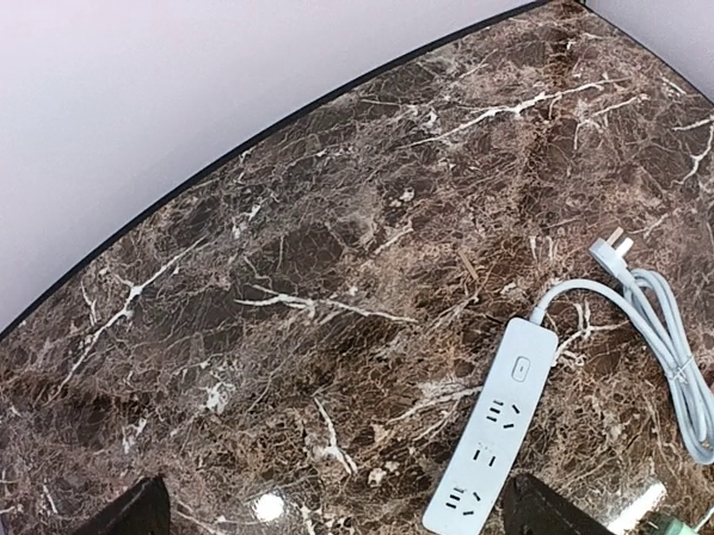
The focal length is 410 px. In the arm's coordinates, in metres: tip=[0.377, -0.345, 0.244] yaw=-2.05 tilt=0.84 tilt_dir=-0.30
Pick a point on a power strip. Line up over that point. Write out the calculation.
Power strip: at (488, 447)
Spot straight below the gripper: (398, 467)
Error right in the image: about 0.068 m
Error up in the image: about 0.012 m
Image right, in the arm's axes = (cos(yaw), sin(yaw)) = (cos(-2.05), sin(-2.05)) = (-0.461, -0.887)
Image up, in the arm's axes = (-sin(yaw), cos(yaw)) = (0.887, -0.461)
Move = error right * image right + error up * image up = 0.068 * (-0.461, -0.887) + 0.012 * (0.887, -0.461) = (-0.021, -0.066) m
Target = tip + move = (0.377, -0.345) + (-0.021, -0.066) = (0.356, -0.411) m
Length of the move = sqrt((-0.021)^2 + (-0.066)^2) = 0.069 m
Lined up already (within 0.02 m)? 0.069 >= 0.02, so no
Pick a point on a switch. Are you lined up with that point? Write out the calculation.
Switch: at (521, 370)
Spot straight below the gripper: (398, 467)
Error right in the image: about 0.098 m
Error up in the image: about 0.065 m
Image right, in the arm's axes = (cos(yaw), sin(yaw)) = (cos(-2.05), sin(-2.05)) = (-0.461, -0.887)
Image up, in the arm's axes = (-sin(yaw), cos(yaw)) = (0.887, -0.461)
Move = error right * image right + error up * image up = 0.098 * (-0.461, -0.887) + 0.065 * (0.887, -0.461) = (0.012, -0.117) m
Target = tip + move = (0.377, -0.345) + (0.012, -0.117) = (0.389, -0.462) m
Length of the move = sqrt(0.012^2 + (-0.117)^2) = 0.118 m
Lined up (within 0.02 m)? 0.118 >= 0.02, so no
